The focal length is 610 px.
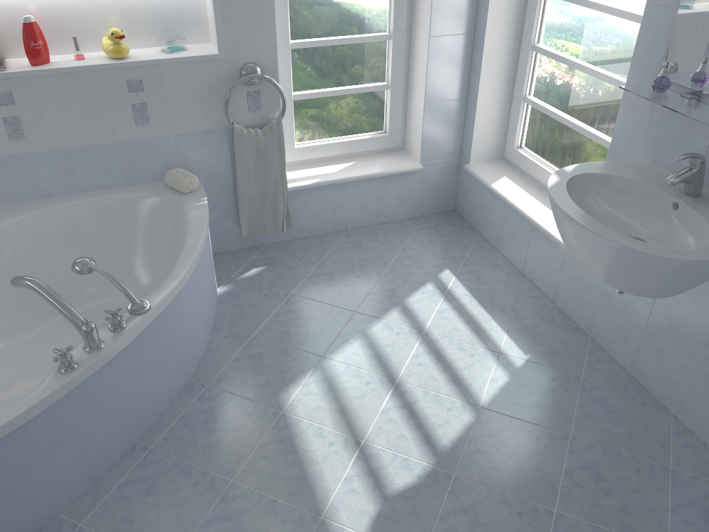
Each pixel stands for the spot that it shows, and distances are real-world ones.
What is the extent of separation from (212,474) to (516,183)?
2046 mm

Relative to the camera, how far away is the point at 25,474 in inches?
70.3

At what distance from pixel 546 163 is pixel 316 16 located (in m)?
1.33

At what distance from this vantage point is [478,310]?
282cm

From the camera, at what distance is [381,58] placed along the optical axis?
3.18 meters

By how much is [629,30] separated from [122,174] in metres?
2.24

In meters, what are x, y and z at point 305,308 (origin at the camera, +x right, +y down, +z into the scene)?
(-0.22, 0.20, 2.82)

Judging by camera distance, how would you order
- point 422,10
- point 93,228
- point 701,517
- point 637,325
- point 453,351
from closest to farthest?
1. point 701,517
2. point 637,325
3. point 453,351
4. point 93,228
5. point 422,10

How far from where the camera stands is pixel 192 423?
2246mm

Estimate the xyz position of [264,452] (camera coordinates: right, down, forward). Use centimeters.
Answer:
(-31, 65, 214)

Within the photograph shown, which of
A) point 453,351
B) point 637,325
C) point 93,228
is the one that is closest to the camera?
point 637,325

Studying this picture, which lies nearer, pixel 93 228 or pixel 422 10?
pixel 93 228

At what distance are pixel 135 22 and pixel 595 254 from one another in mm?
2139

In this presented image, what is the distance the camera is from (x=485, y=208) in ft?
10.8

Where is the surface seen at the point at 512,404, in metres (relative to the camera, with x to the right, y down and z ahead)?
(0.60, 0.53, 2.34)

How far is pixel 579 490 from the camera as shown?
202 centimetres

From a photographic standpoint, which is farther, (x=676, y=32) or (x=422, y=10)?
(x=422, y=10)

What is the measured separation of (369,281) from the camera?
3.00 m

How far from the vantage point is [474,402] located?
2.34 meters

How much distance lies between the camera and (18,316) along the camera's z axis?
261 cm

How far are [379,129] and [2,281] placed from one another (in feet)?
6.51

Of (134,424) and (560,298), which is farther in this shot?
(560,298)

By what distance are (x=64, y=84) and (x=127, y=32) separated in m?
0.37
